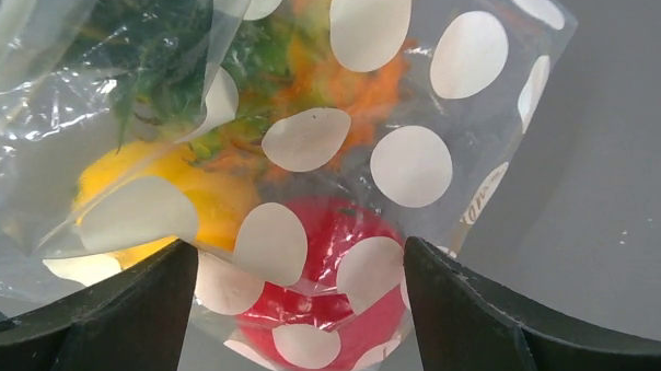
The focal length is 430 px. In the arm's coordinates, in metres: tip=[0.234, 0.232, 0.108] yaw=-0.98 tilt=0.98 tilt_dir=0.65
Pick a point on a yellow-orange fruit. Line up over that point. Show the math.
Yellow-orange fruit: at (223, 203)
Spot straight below the gripper: (300, 246)
Gap right in the picture ~ -0.022 m
Gap up in the picture ~ 0.014 m
Picture right, in the arm's axes = (cos(yaw), sin(yaw)) = (cos(-0.98), sin(-0.98)) = (0.557, -0.830)
Picture up, in the arm's axes = (-sin(yaw), cos(yaw)) = (0.830, 0.557)
Move = gap right * picture right + gap up * picture up = -0.022 * (0.557, -0.830) + 0.014 * (0.830, 0.557) = (-0.001, 0.026) m
New position = tip + move = (0.234, 0.232) + (-0.001, 0.026) = (0.233, 0.258) m
Distance to move = sqrt((-0.001)**2 + 0.026**2) = 0.026 m
Lined up before moving (within 0.02 m)? 0.026 >= 0.02, so no
